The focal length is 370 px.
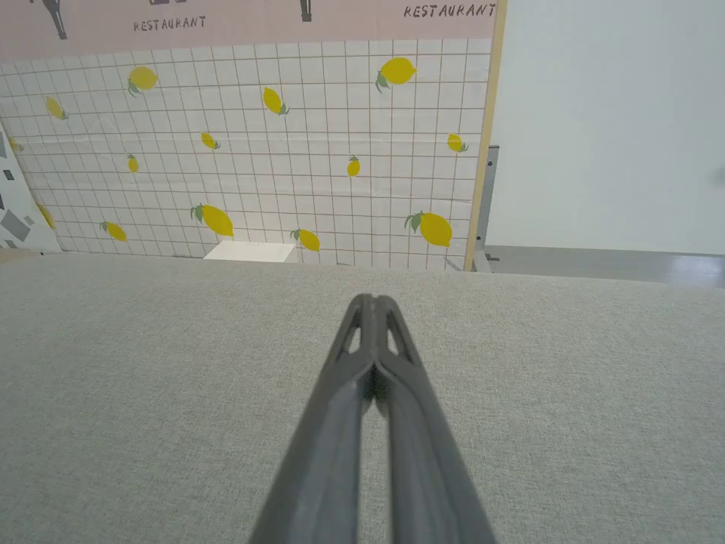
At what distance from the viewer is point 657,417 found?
25.8 centimetres

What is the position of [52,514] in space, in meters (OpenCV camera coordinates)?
(-0.185, 0.145, 0.213)

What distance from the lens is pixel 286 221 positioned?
100.1 cm

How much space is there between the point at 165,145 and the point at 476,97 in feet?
2.499

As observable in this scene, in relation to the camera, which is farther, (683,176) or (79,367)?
(683,176)

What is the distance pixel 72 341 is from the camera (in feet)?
1.137

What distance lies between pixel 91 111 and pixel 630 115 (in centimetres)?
134.7

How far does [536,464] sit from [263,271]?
0.352 m

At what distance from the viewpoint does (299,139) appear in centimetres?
88.4

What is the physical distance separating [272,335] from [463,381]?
0.567 feet

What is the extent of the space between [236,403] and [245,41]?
2.641 ft

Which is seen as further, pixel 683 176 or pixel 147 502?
pixel 683 176

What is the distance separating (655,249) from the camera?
41.62 inches

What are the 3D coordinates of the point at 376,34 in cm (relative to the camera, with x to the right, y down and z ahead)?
(2.9, -48.6, 75.5)

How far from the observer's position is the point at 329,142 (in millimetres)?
877

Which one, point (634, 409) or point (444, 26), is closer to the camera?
point (634, 409)

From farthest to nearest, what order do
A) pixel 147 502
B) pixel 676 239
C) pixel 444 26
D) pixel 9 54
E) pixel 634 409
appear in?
pixel 676 239, pixel 9 54, pixel 444 26, pixel 634 409, pixel 147 502

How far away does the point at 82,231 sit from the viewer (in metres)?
1.136

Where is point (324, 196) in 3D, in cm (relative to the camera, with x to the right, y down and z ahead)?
(-9.5, -19.1, 94.7)

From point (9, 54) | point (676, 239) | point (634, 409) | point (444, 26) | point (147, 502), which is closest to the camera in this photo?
point (147, 502)

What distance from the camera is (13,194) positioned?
1.101m

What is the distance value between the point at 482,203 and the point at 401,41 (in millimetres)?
447

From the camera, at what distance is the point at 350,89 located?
2.668ft
